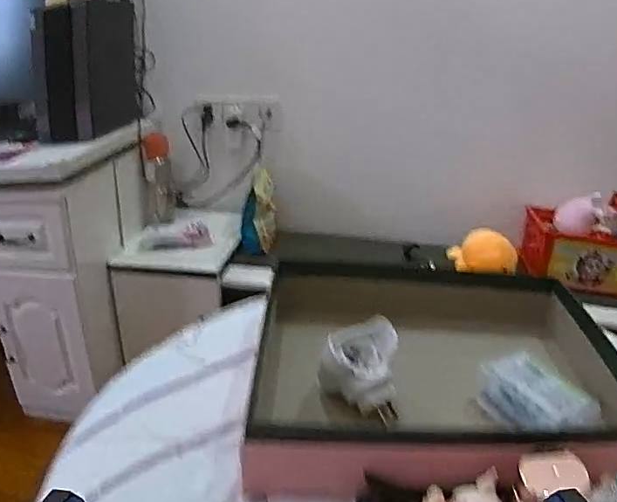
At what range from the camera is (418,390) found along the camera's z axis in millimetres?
406

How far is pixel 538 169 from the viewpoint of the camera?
4.774ft

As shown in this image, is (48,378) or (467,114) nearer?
(48,378)

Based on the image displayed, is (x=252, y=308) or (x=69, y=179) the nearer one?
(x=252, y=308)

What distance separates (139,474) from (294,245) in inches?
47.57

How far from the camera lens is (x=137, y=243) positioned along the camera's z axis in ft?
4.546

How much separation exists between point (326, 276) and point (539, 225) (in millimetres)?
1032

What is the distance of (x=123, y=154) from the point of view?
1.348 metres

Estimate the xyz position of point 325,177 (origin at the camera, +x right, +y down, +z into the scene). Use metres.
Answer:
(0.050, -0.213, 1.549)

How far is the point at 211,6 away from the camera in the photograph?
1403 mm

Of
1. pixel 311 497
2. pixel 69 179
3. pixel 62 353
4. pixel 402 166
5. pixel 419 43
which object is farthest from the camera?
pixel 402 166

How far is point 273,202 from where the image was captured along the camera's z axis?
4.818ft

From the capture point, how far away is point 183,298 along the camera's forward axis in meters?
1.309

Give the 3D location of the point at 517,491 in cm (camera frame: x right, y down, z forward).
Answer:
(12.1, 13.3, 26.7)

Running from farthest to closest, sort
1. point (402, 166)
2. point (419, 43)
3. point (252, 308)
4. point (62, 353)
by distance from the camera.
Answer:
point (402, 166) > point (419, 43) > point (62, 353) > point (252, 308)

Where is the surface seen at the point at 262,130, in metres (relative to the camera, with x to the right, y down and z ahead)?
(-0.131, -0.349, 1.521)

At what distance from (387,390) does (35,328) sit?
1.136m

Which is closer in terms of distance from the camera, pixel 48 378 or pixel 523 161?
pixel 48 378

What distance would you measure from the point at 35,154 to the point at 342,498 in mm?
1173

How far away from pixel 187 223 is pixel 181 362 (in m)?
1.090

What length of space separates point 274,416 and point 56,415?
1226 millimetres

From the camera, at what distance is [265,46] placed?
4.704ft

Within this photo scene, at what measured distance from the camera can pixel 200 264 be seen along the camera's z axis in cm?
128.9
